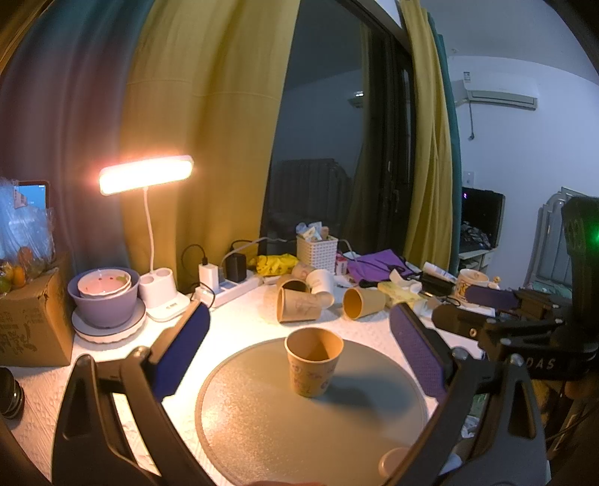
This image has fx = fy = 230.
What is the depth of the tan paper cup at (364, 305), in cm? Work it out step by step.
Real span ≈ 5.8 cm
Endpoints: (364, 288), (364, 316)
Span in pixels = 316 − 288 = 28 px
Distance = focal length × real span / span in pixels = 230 × 5.8 / 28 = 47.6 cm
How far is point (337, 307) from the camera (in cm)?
51.8
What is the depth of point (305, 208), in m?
1.118
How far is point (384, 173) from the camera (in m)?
1.184
